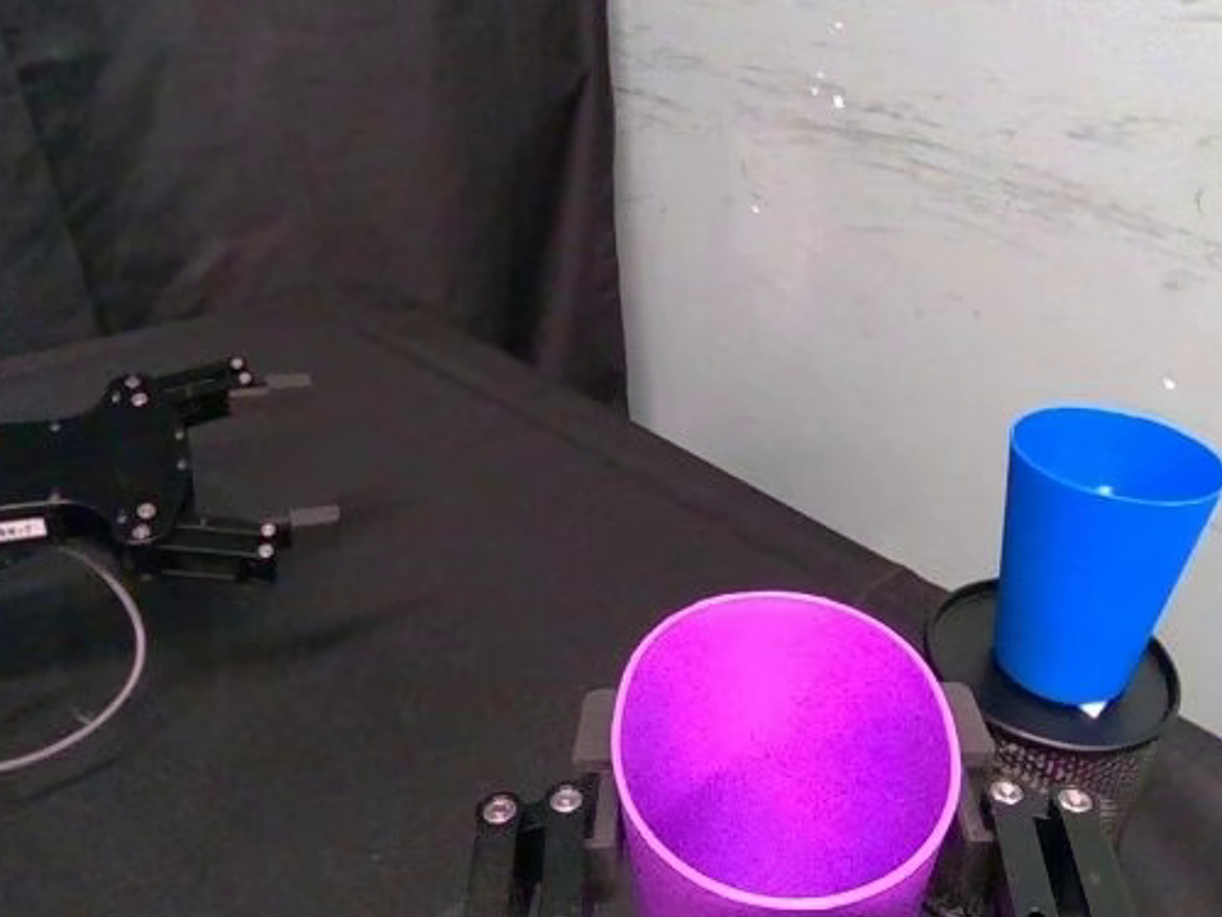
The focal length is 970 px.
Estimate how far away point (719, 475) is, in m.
0.607
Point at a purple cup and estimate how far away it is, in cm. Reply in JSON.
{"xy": [783, 727], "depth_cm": 16.9}
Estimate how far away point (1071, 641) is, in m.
0.293
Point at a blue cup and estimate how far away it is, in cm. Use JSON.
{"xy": [1086, 504], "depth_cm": 26.9}
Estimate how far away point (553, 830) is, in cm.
13.4
